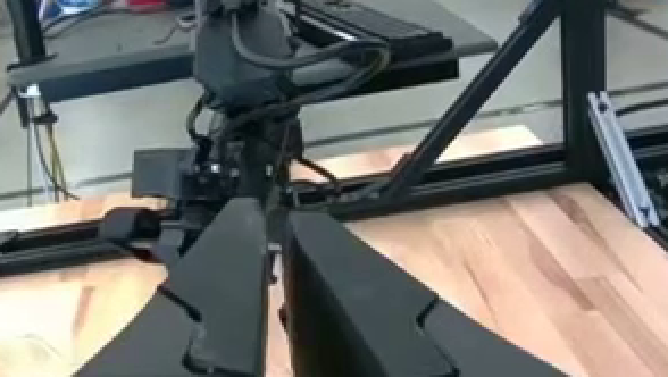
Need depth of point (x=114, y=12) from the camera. 112.0 centimetres.
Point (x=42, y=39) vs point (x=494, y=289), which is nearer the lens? Point (x=494, y=289).
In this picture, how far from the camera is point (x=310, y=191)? 74.9 centimetres.
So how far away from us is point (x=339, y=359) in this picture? 7.9 centimetres.
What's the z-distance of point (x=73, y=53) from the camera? 97.5 centimetres.
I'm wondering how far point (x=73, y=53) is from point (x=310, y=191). 44.7 centimetres.
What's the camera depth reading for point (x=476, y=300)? 61.3 centimetres.
